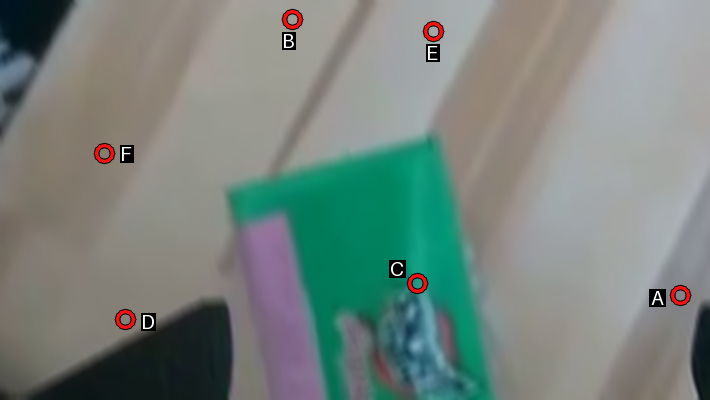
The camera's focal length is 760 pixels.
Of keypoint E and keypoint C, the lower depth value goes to keypoint C.
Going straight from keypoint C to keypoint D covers 0.167 m.
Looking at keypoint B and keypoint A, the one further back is keypoint B.
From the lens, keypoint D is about 0.266 m away.
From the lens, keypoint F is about 0.277 m away.
